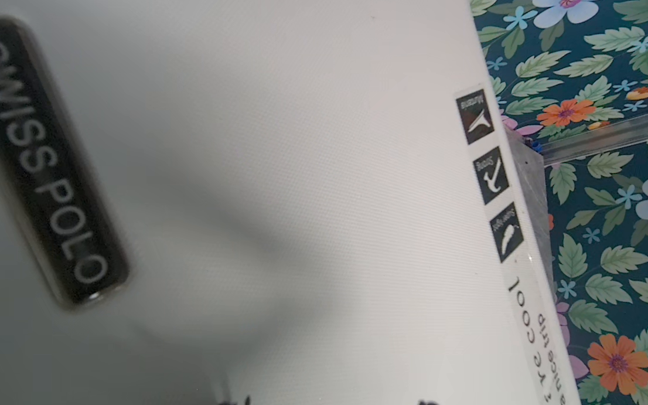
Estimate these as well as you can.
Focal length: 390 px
> From where this photo was taken, how far away is point column 594, row 240?
703 millimeters or so.
> Is point column 99, row 341 in excess of 200 millimeters from the lens?
No.
> What depth would a depth sensor at the camera report for point column 396, row 226?
It's 143 millimeters away.
> Tell me which of the SWISS POLO badge near column 33, row 164 and point column 556, row 57 is more distant from the lens.
Point column 556, row 57, it's more distant.
> What distance is point column 220, row 3 from the camera at?
The depth is 108 millimeters.
> In three-dimensional space, how far apart are point column 220, row 3 and the SWISS POLO badge near column 33, row 164?
Roughly 60 millimeters.
